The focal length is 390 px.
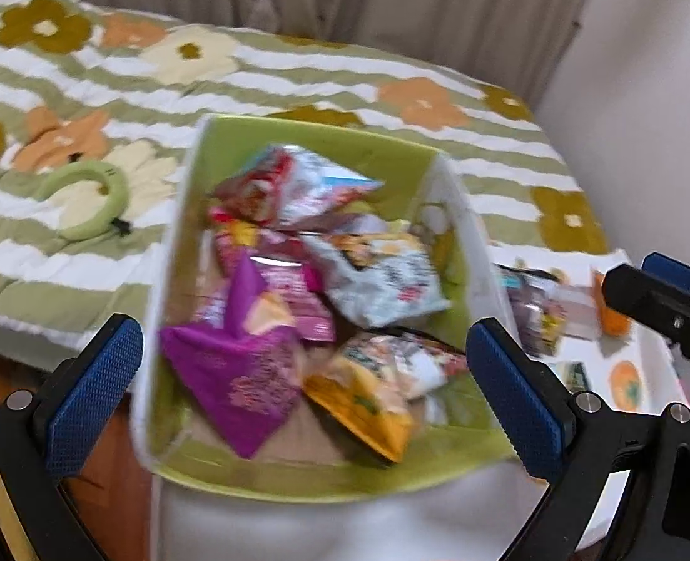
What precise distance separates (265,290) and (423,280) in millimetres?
149

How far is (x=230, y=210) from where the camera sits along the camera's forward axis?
0.36 m

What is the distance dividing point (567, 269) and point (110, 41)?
51.91 inches

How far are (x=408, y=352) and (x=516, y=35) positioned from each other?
138.6cm

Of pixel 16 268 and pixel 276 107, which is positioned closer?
pixel 16 268

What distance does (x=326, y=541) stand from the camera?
11.57 inches

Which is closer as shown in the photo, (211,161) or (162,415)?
(162,415)

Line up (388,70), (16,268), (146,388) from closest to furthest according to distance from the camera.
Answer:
1. (146,388)
2. (16,268)
3. (388,70)

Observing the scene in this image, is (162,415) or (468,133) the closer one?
(162,415)

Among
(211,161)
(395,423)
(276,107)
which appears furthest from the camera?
(276,107)

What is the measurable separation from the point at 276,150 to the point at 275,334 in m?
0.17

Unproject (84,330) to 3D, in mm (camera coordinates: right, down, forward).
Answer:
(-388, 94, 487)

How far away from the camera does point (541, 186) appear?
1025mm

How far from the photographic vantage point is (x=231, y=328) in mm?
272

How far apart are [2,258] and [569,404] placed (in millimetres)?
751

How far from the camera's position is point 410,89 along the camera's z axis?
3.685ft

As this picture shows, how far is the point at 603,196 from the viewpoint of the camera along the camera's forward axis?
101.7 centimetres

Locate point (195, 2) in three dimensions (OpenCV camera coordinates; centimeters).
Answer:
(-52.4, -98.4, 104.3)

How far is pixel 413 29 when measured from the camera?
117.4cm

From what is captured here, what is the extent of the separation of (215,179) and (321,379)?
22.6 centimetres

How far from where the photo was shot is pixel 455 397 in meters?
0.33

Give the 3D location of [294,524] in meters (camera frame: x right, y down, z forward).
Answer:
(-0.037, 0.222, 0.295)

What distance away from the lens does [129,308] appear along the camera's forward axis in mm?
523
